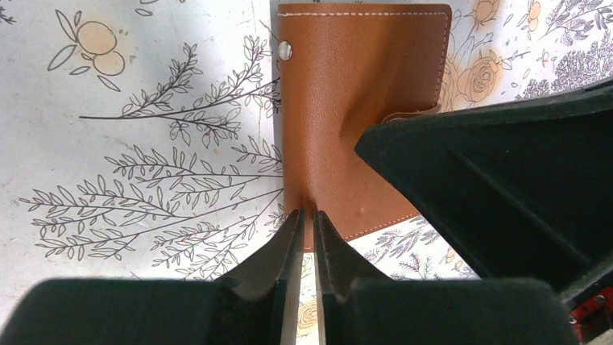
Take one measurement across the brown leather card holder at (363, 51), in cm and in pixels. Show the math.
True size ≈ 10.9 cm
Edges: (363, 234), (364, 4)
Size in pixels = √((364 - 363)² + (234 - 4)²) = 230 px
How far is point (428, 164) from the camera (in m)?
0.119
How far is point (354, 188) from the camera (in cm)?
16.5
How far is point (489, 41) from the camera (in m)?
0.193
